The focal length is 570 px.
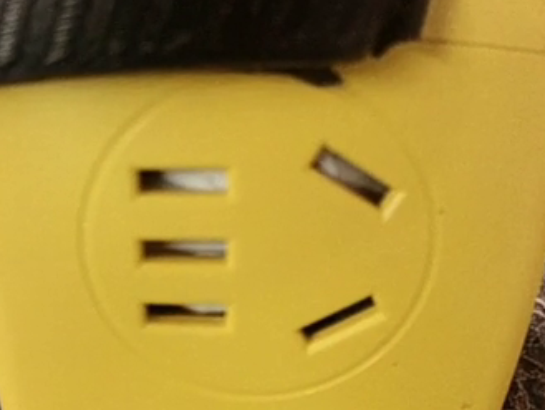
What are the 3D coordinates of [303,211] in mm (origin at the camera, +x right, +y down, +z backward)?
(3, 1, -48)

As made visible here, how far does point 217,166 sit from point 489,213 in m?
0.02

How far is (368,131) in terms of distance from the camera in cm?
4.6

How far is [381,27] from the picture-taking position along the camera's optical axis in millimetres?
40

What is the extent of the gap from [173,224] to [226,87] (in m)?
0.01

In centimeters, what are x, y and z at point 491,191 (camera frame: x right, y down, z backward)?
(1.9, -0.1, -4.8)

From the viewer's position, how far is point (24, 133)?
0.04 metres

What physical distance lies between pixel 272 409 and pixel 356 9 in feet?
0.12

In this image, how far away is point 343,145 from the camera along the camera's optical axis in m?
0.05

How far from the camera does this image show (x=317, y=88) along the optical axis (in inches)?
1.74

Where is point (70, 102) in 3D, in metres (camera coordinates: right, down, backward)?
(-0.016, -0.008, -0.043)

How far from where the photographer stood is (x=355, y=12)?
3.9cm

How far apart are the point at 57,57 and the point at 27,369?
1.26 inches

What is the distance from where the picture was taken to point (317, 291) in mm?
50

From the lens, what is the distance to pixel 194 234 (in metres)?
0.05

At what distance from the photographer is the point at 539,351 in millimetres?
236
